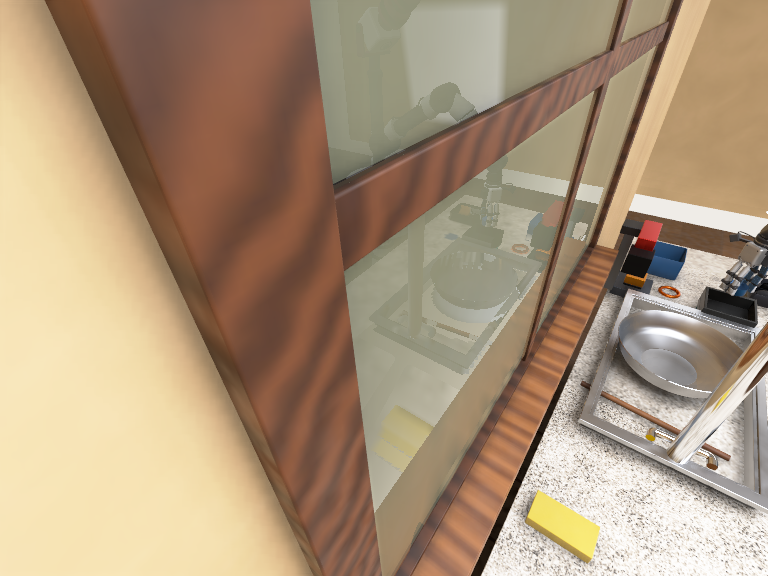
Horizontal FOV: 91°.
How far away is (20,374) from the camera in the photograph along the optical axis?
0.099 m

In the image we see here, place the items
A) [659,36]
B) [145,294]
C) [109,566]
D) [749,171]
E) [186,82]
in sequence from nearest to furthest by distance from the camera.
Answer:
1. [186,82]
2. [145,294]
3. [109,566]
4. [659,36]
5. [749,171]

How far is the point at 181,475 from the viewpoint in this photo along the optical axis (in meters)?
0.157

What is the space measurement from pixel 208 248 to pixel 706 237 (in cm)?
445.3

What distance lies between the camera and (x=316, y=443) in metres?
0.199

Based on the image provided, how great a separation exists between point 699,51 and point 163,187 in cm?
477.9

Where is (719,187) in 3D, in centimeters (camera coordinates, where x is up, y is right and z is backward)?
(99.5, 332.2, -371.5)

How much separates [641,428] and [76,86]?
4.059 feet

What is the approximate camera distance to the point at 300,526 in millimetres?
225

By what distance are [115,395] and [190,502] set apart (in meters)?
0.075

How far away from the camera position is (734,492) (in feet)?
2.655

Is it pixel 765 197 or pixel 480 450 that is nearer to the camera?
pixel 480 450

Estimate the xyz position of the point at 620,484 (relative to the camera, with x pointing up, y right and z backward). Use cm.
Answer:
(-45.8, 55.1, -87.4)

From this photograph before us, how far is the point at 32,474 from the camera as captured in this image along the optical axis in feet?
0.361

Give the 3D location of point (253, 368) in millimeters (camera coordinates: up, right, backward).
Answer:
(-30, -49, -141)

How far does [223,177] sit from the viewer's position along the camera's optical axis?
105mm

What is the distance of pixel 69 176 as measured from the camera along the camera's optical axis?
0.094 meters

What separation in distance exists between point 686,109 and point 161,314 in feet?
15.897

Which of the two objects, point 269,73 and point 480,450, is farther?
point 480,450

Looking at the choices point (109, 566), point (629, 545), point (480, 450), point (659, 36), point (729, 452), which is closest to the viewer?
point (109, 566)

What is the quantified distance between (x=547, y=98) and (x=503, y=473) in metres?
0.621

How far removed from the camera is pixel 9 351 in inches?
3.77

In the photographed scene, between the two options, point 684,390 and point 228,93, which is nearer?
point 228,93
